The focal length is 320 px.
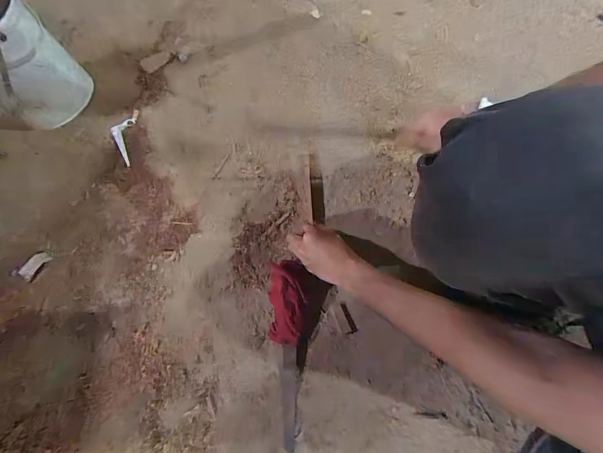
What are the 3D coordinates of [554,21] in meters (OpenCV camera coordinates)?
(0.558, -0.452, 0.715)

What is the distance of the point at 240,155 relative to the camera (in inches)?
25.40

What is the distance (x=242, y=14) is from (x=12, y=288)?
28.75 inches

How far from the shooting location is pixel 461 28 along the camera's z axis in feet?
2.404

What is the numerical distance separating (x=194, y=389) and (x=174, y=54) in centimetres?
68.2

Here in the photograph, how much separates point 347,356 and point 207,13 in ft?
2.666

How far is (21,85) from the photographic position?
23.50 inches

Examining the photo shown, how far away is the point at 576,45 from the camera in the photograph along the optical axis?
68.1 cm

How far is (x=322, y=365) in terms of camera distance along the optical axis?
1.673 ft

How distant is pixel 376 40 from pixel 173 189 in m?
0.554

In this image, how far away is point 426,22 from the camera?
74.8 centimetres

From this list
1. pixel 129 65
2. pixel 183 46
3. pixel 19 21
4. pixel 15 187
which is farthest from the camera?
pixel 129 65

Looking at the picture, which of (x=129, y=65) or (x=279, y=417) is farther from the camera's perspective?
(x=129, y=65)

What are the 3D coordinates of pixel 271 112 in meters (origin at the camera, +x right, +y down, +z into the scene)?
(-0.064, -0.240, 0.684)

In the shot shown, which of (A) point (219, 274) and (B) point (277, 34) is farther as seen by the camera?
(B) point (277, 34)

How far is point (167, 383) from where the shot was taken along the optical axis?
504mm

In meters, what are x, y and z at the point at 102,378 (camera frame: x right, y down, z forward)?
(-0.312, 0.239, 0.509)

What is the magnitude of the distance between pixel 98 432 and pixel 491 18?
1102 millimetres

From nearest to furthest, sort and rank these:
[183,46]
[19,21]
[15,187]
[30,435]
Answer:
1. [30,435]
2. [19,21]
3. [15,187]
4. [183,46]

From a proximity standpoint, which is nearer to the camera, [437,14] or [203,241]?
[203,241]

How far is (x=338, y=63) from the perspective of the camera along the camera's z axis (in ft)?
2.359

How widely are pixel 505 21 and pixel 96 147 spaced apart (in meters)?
0.929

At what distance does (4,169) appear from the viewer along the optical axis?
653 mm
